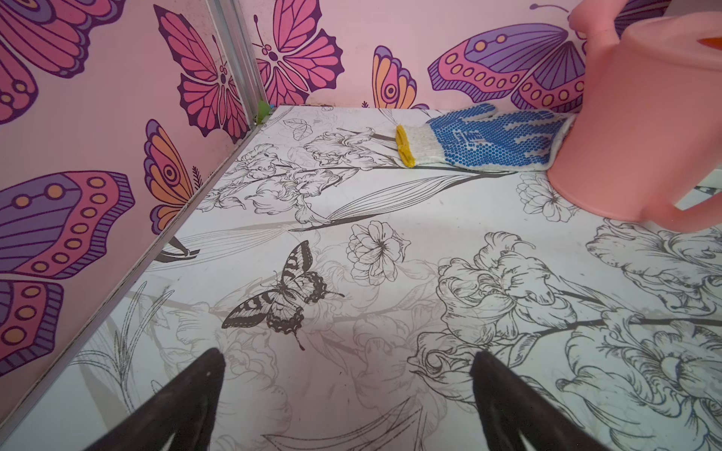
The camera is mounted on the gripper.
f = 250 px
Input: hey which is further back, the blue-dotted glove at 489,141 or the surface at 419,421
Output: The blue-dotted glove at 489,141
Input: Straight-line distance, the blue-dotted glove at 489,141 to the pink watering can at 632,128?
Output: 5.1 inches
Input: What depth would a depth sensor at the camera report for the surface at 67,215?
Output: 8.9 inches
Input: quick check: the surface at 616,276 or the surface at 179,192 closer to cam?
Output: The surface at 616,276
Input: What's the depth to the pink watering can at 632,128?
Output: 7.3 inches
